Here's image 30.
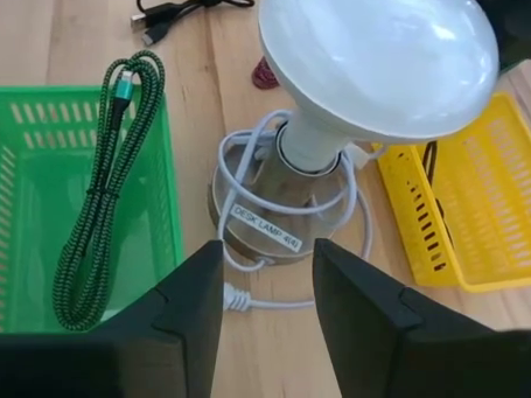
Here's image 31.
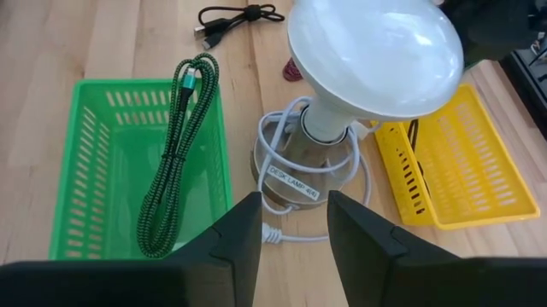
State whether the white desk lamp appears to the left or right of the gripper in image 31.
right

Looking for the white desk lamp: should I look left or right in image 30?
right

